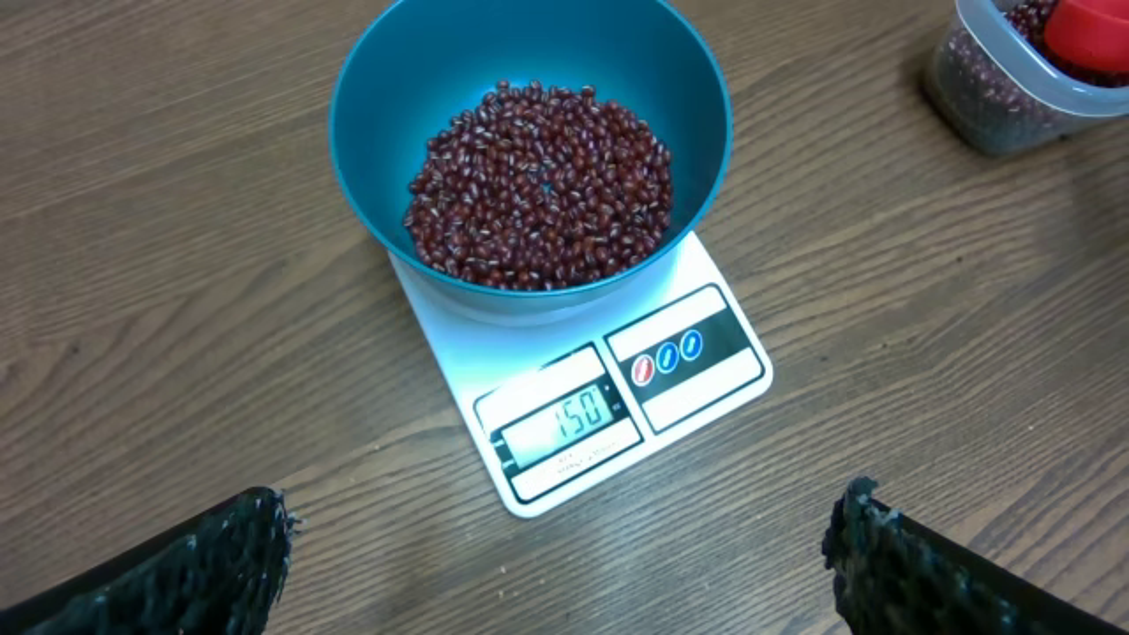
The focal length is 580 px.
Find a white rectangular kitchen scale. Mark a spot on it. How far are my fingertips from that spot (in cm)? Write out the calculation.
Where the fingertips would meet: at (560, 522), depth ≈ 9.5 cm
White rectangular kitchen scale: at (586, 388), depth ≈ 28.8 cm
Ahead = object depth - fingertip depth = 28.8 - 9.5 = 19.3 cm
Right of the fingertips ≈ 1.1 cm
Down from the fingertips ≈ 0.1 cm
Straight-line distance = √(ahead² + right² + down²) = √(19.3² + 1.1² + 0.1²) = 19.3 cm
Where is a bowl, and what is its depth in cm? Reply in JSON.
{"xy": [441, 46], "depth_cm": 28.3}
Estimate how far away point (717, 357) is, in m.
0.297
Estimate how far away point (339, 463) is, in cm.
29.2
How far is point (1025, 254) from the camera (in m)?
0.340
